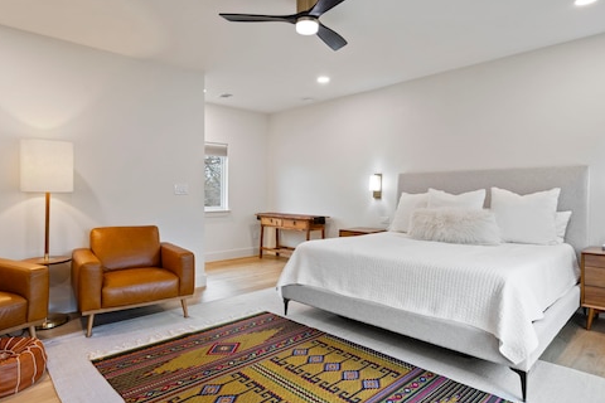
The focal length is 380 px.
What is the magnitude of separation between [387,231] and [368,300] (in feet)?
7.04

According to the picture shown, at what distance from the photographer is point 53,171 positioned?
10.5 ft

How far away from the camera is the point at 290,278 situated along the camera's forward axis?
351 cm

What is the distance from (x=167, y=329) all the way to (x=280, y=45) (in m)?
2.89

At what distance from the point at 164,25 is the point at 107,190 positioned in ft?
5.92

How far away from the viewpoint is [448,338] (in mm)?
2492

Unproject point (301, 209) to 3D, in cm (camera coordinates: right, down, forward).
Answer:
(-2, 14, 650)

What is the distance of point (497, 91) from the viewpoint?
4226 mm

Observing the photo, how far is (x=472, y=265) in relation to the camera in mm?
2524

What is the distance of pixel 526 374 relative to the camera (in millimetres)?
2173

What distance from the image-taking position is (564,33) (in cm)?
351

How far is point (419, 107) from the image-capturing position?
4914mm

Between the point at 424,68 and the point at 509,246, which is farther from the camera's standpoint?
the point at 424,68

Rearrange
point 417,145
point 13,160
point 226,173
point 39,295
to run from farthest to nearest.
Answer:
point 226,173 → point 417,145 → point 13,160 → point 39,295

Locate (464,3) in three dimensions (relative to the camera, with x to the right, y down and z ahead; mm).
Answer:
(1260, -1549, 2919)

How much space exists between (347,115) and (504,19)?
9.13ft

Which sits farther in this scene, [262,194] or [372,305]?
[262,194]

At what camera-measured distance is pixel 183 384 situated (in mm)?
2321

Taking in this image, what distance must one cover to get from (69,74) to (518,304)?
4.27 meters

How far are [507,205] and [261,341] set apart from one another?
2707 millimetres

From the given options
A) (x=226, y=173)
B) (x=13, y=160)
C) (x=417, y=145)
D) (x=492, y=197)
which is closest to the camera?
(x=13, y=160)

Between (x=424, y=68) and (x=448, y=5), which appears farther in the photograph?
(x=424, y=68)

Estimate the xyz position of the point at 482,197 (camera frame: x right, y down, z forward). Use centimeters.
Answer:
(193, -5, 409)
